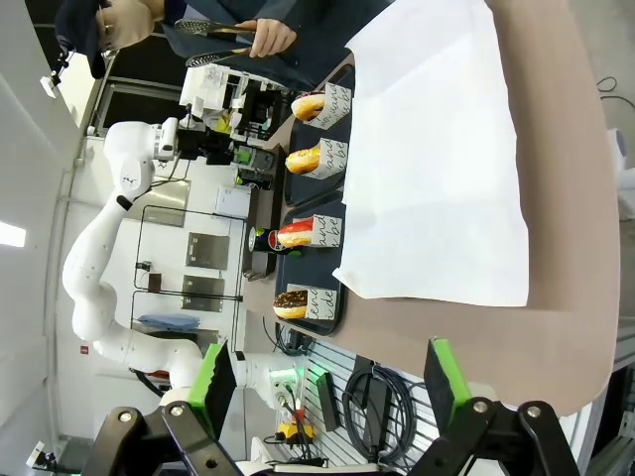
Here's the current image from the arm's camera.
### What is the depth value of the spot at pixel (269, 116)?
247.9 centimetres

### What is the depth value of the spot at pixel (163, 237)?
340.8 centimetres

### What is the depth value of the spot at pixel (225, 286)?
360.2 centimetres

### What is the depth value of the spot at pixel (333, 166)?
64.4 centimetres

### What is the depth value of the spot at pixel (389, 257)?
44.7 centimetres

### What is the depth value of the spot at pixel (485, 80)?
32.2 centimetres

